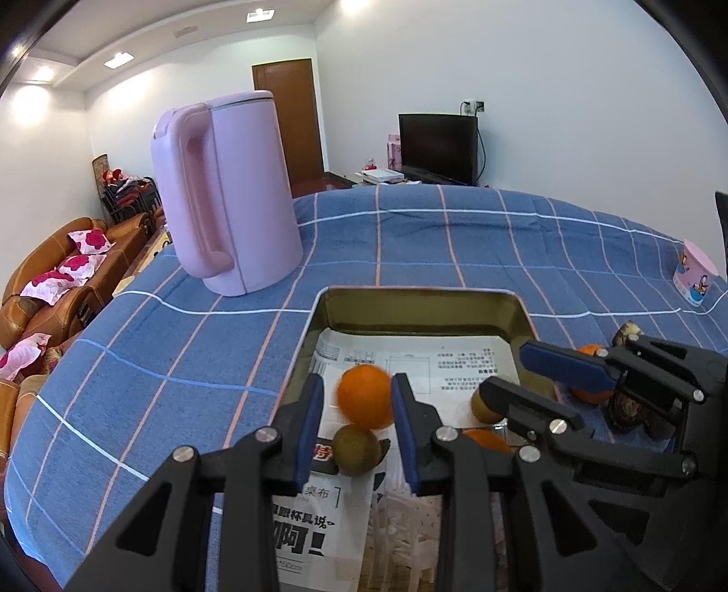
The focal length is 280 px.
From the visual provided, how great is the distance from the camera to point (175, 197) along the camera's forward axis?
0.17 metres

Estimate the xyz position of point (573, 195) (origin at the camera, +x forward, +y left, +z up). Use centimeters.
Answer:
(91.6, -101.2, 54.1)

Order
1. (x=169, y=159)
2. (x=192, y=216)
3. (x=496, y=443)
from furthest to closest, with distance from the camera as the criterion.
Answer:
(x=192, y=216)
(x=169, y=159)
(x=496, y=443)

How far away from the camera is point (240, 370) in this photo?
8.01 inches

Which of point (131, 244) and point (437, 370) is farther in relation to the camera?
point (131, 244)

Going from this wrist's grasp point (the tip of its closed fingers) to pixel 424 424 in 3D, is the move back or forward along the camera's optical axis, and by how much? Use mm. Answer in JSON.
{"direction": "back", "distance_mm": 46}

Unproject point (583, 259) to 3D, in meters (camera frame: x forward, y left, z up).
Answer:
(0.292, -0.323, 0.074)

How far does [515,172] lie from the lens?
119.4 cm

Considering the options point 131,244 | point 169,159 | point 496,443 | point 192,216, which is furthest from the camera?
point 131,244

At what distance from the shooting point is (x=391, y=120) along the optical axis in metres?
2.05

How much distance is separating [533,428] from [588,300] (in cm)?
24.9

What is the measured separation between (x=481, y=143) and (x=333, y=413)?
5.724 feet

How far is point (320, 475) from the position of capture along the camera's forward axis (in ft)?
0.44

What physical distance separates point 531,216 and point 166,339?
1.539 feet

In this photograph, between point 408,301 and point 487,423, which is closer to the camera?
point 487,423

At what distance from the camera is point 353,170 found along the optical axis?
3.13 m

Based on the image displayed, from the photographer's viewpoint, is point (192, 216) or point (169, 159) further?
point (192, 216)

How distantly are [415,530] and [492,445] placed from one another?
0.06 metres

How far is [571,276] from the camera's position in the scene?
0.27 m

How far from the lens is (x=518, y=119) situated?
100.2 cm

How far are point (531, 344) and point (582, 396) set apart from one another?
0.273ft

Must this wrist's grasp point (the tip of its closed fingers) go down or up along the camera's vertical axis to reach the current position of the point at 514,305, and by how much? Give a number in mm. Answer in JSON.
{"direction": "up", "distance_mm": 39}

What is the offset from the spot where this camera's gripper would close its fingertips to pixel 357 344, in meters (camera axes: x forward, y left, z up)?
(0.085, -0.001, 0.009)

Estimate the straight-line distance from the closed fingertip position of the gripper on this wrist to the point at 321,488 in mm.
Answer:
64

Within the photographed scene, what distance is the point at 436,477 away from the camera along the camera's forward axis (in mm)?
65

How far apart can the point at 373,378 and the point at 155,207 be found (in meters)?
3.98

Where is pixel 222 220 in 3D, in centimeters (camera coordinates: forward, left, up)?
(23.6, 12.8, 8.7)
